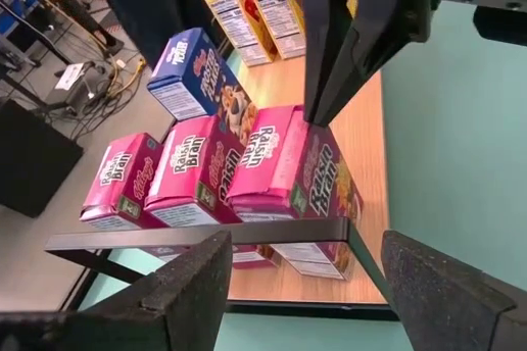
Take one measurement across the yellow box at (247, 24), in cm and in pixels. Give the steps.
Actual span ≈ 5.0 cm
Opposite edges: (228, 37), (261, 17)
Span in pixels = sqrt((261 - 228)^2 + (37 - 17)^2) = 39 px
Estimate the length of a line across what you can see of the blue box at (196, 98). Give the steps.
Actual span ≈ 7.8 cm
Opposite edges: (172, 115), (232, 74)
Span in pixels = sqrt((232 - 172)^2 + (115 - 74)^2) = 73 px
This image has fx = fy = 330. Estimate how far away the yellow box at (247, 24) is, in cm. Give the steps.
Distance = focal length * actual span / span in pixels = 330 * 5.0 / 39 = 42.3 cm
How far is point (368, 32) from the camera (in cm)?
16.0
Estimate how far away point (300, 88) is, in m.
0.40
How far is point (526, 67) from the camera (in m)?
0.33
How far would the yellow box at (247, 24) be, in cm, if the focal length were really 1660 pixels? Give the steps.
Distance = focal length * actual span / span in pixels = 1660 * 5.0 / 39 = 212.8 cm
